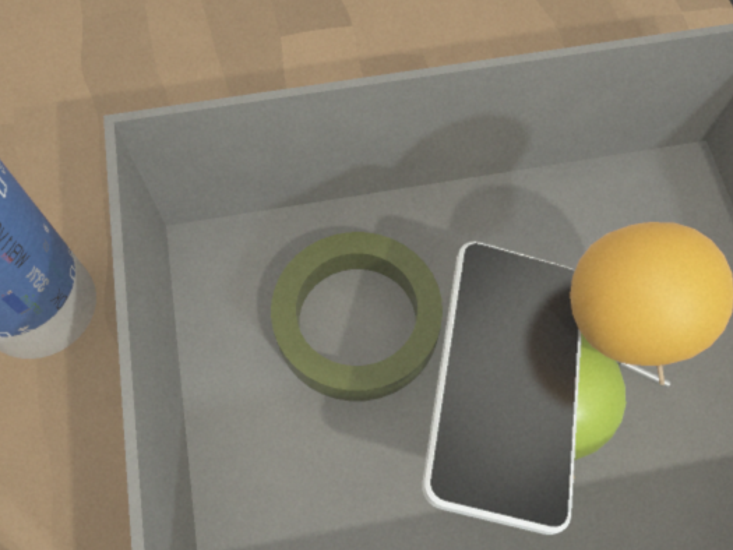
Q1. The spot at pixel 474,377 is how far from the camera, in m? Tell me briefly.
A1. Roughly 0.380 meters.

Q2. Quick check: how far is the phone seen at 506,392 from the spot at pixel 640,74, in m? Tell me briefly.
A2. Roughly 0.227 meters in a straight line.

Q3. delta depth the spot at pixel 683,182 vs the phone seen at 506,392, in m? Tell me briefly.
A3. That's about 0.169 meters.

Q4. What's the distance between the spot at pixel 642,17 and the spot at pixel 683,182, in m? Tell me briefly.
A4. About 0.152 meters.

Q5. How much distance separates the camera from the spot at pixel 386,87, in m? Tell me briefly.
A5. 0.443 meters from the camera.

